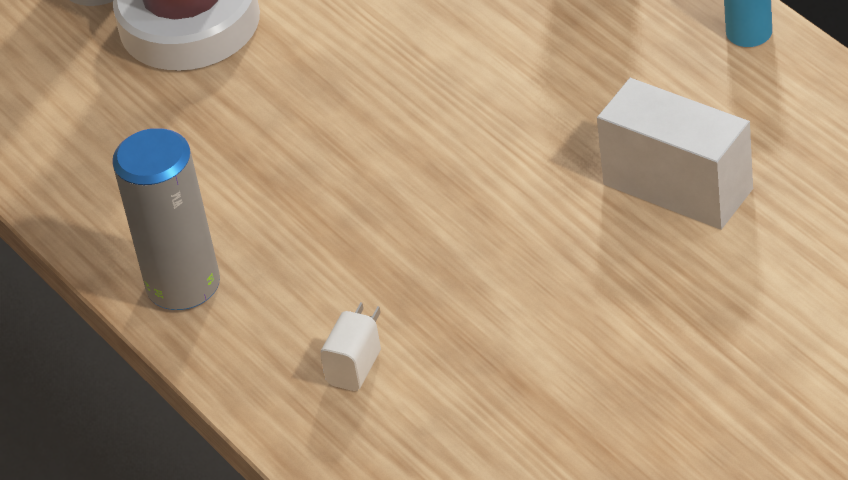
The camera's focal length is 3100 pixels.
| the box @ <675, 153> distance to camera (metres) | 2.13 |
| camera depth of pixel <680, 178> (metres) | 2.15 |
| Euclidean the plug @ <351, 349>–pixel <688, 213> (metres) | 0.27 |
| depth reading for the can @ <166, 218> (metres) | 2.10 |
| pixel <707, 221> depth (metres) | 2.17 |
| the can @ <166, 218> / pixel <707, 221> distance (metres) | 0.38 |
